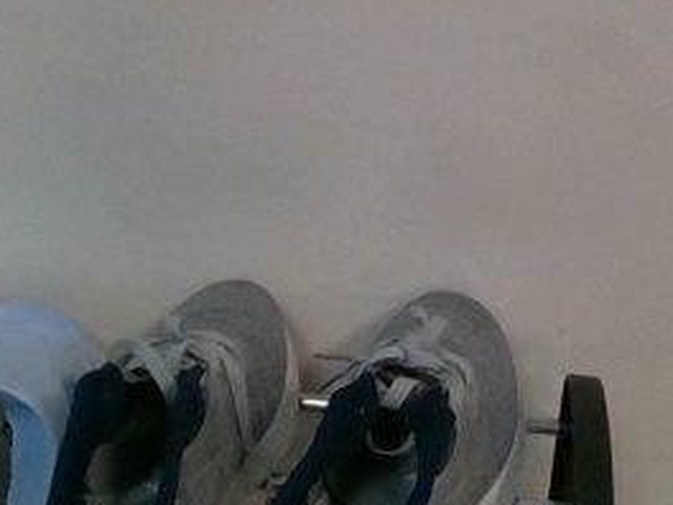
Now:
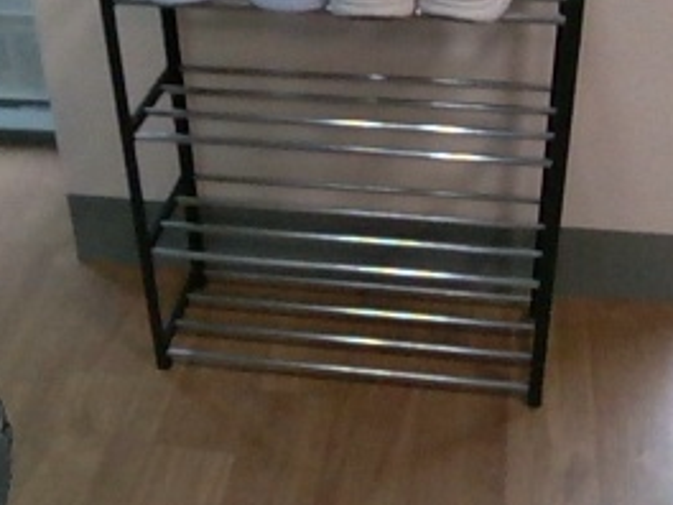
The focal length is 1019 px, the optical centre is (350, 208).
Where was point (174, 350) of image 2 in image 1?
hidden
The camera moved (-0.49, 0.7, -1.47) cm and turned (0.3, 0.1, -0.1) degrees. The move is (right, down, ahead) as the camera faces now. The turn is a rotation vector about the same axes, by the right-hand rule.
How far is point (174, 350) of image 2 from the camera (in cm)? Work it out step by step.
In image 1: hidden, so can't triangulate
Estimated depth: about 129.0 cm
